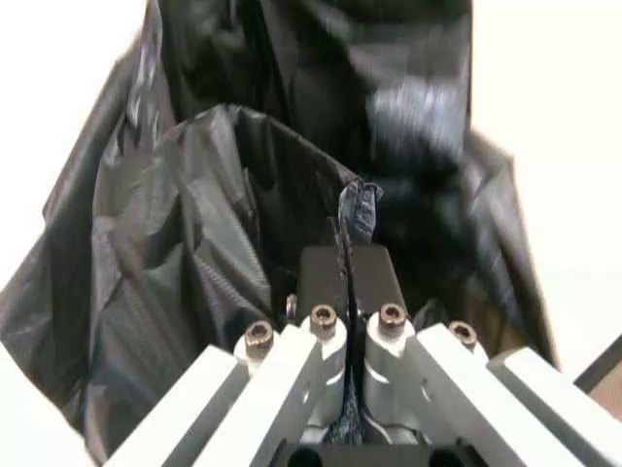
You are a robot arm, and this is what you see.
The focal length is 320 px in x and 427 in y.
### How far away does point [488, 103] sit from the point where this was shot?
328mm

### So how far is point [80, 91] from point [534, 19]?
410mm

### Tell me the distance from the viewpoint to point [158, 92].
173mm

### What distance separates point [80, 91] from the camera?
194mm

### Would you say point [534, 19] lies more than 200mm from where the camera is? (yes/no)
yes

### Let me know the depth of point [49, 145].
195mm

